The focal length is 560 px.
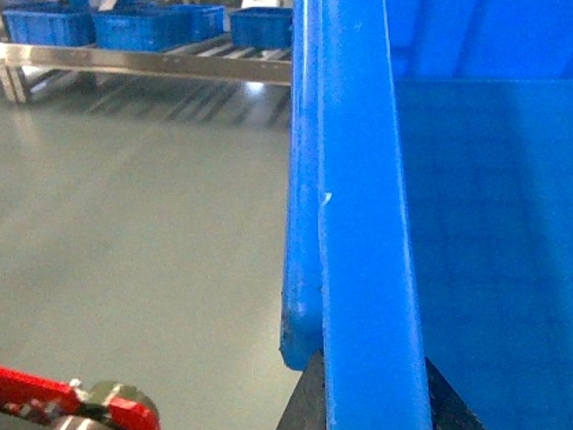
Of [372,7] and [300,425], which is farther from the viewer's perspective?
[372,7]

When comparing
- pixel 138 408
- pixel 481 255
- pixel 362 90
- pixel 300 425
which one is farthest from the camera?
pixel 138 408

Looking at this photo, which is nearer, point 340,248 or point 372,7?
point 340,248

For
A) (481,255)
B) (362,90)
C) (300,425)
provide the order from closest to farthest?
(300,425)
(362,90)
(481,255)

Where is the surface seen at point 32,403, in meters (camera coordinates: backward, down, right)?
(-0.417, 0.140, -0.189)

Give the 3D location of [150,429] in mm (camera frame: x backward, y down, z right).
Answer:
(-425, 164, -104)

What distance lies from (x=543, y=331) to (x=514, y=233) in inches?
2.03

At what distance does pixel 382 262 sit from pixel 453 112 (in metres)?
0.245

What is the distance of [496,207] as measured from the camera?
0.925ft

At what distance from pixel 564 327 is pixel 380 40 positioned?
0.192m

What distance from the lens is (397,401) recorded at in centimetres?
7.5

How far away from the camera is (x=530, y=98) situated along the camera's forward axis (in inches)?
12.21

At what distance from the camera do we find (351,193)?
0.094 metres

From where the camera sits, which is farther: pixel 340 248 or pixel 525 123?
pixel 525 123

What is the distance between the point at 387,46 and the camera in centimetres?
11.7

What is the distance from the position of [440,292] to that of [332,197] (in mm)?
183

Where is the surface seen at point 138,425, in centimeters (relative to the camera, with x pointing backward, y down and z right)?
(-42.5, 16.1, -11.3)

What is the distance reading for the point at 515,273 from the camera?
10.40 inches

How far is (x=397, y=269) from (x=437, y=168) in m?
0.219

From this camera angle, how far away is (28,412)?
1.374 ft

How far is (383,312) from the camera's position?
0.082 metres

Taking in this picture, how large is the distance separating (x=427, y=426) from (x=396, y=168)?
4.3cm

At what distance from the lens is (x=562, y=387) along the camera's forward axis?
23.5cm
